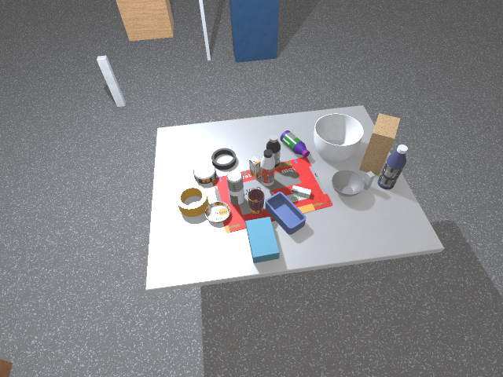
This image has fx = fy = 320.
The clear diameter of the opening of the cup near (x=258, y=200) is 52 millimeters.
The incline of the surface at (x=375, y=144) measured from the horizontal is 90°.
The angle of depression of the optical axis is 52°.
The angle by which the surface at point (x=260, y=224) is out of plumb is 90°.
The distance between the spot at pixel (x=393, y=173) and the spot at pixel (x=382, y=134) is 138 millimeters.
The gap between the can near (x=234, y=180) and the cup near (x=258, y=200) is 28 millimeters.
